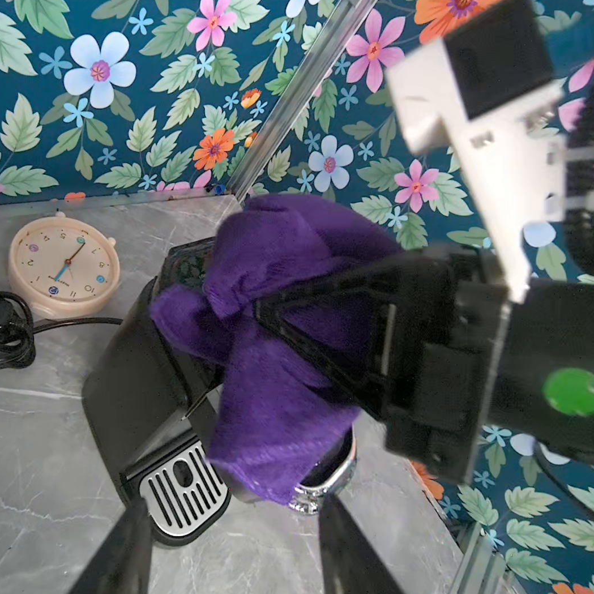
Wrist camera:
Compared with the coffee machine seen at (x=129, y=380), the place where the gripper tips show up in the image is lower.
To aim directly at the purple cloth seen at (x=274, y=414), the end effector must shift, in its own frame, down.
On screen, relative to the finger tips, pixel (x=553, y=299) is higher.
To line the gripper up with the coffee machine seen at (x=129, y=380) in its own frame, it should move 10.0 cm to the left and 12.4 cm down.
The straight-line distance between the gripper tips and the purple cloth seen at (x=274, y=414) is 6.9 cm.
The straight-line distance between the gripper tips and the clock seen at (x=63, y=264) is 43.7 cm.
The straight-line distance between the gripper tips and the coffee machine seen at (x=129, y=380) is 26.2 cm.
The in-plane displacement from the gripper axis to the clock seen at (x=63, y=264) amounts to 21.7 cm to the left and 8.7 cm down.
